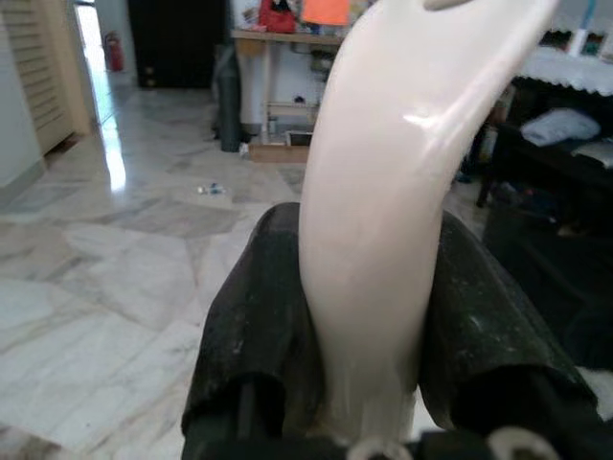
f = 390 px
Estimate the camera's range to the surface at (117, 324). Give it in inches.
43 inches
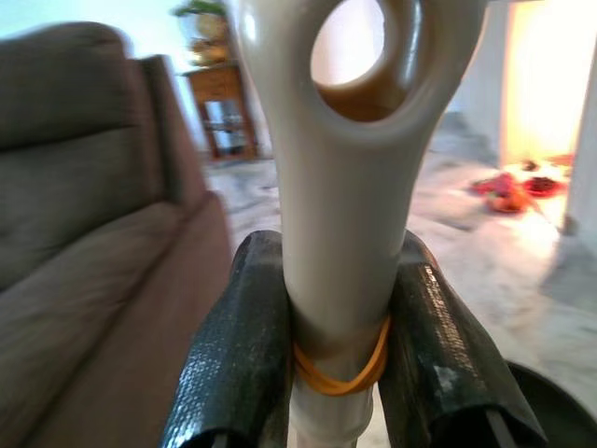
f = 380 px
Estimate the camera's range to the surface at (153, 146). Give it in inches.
34 inches
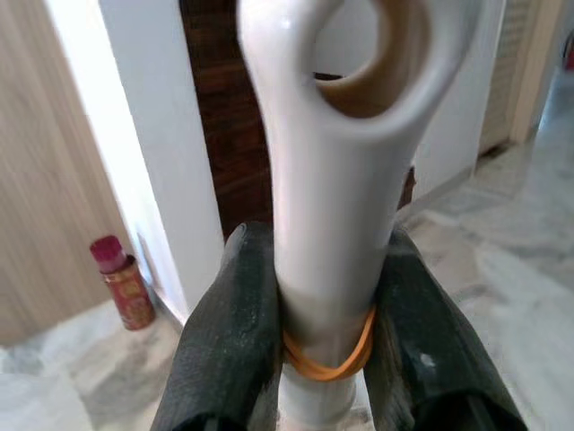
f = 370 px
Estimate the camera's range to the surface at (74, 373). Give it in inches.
40 inches
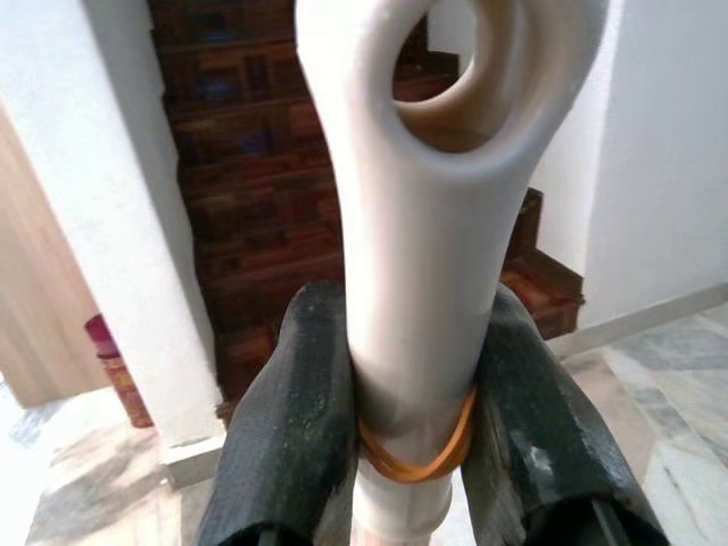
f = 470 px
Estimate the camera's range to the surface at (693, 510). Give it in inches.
33 inches
